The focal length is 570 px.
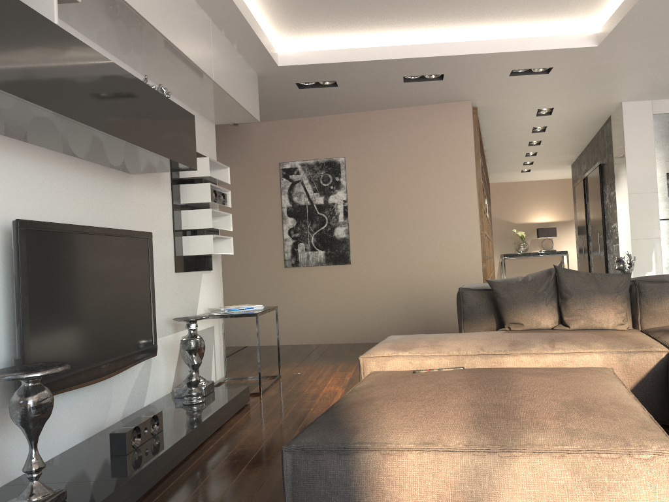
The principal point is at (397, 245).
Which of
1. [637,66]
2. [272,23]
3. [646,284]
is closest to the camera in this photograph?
[646,284]

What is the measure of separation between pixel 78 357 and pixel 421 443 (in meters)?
1.71

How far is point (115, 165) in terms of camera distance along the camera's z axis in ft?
9.91

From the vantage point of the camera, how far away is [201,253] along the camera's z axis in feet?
13.1

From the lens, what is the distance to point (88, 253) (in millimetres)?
2595

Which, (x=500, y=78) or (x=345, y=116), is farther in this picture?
(x=345, y=116)

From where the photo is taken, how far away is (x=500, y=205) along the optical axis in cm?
1310

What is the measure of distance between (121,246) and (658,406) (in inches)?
108

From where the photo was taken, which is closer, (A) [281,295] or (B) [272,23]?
(B) [272,23]

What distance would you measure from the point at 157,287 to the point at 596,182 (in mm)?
6328

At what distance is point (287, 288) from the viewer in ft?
20.9

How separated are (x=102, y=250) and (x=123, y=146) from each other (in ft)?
1.67

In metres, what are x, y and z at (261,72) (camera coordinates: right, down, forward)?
(-1.14, -1.44, 4.79)

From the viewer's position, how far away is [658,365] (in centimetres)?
275

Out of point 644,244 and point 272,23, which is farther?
point 644,244

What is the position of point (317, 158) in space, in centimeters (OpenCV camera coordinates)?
(-89, -96, 633)

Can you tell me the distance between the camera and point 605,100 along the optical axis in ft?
20.8

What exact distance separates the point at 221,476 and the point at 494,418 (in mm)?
1391

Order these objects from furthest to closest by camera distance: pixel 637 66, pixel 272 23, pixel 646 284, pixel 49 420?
1. pixel 637 66
2. pixel 272 23
3. pixel 646 284
4. pixel 49 420

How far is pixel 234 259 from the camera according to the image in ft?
21.3

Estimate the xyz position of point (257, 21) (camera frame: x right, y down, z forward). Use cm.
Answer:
(-103, -165, 425)

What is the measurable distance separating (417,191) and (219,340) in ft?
8.51

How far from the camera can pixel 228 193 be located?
4.44m
